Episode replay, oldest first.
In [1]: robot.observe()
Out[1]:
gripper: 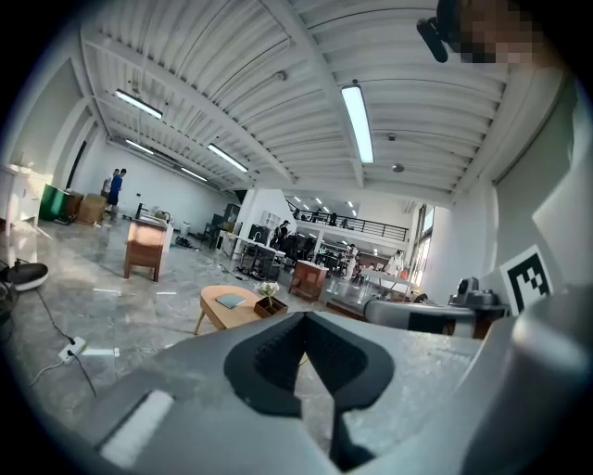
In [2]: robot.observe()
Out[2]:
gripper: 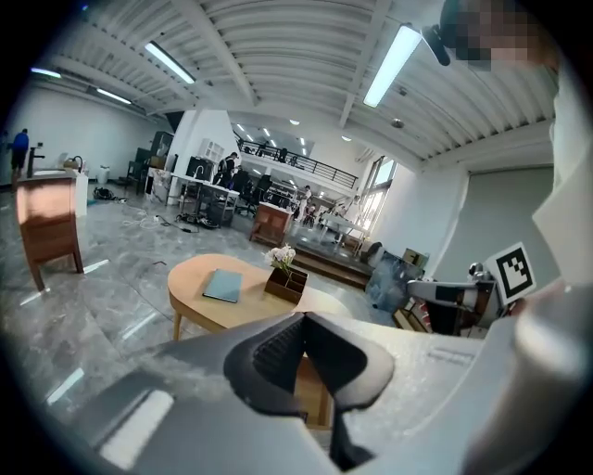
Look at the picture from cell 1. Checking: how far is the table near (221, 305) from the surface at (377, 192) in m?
3.09

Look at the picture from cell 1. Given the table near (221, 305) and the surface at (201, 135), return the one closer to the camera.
table near (221, 305)

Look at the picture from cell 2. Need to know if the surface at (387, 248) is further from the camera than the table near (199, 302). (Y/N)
Y

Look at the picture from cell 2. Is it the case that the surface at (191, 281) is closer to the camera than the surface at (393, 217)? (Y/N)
Y

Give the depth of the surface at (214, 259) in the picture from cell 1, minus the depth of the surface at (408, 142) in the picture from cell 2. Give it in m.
1.57

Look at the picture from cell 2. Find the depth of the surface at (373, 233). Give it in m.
3.65

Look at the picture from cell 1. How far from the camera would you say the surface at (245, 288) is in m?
2.42

